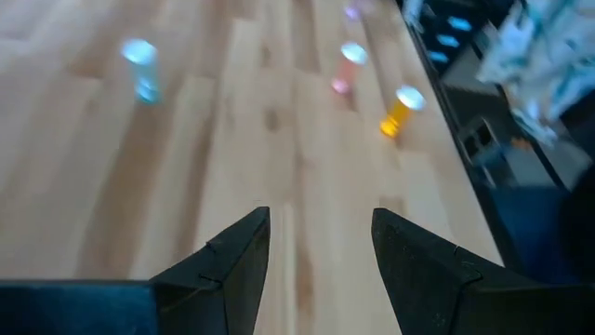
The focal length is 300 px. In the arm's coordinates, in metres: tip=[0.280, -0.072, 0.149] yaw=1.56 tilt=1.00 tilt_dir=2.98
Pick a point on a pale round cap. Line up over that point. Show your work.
Pale round cap: at (354, 52)
Spot straight below the gripper: (266, 313)
Gap right in the image ~ 0.081 m
Gap up in the image ~ 0.287 m
Image right, in the arm's axes = (cos(yaw), sin(yaw)) = (cos(1.56), sin(1.56)) = (0.011, 1.000)
Image up, in the arm's axes = (-sin(yaw), cos(yaw)) = (-1.000, 0.011)
Move = gap right * image right + gap up * image up = 0.081 * (0.011, 1.000) + 0.287 * (-1.000, 0.011) = (-0.286, 0.084) m
New position = tip + move = (0.280, -0.072) + (-0.286, 0.084) = (-0.006, 0.012) m
Distance to move = sqrt((-0.286)**2 + 0.084**2) = 0.298 m
Lined up to begin with (within 0.02 m)? 0.298 >= 0.02, so no
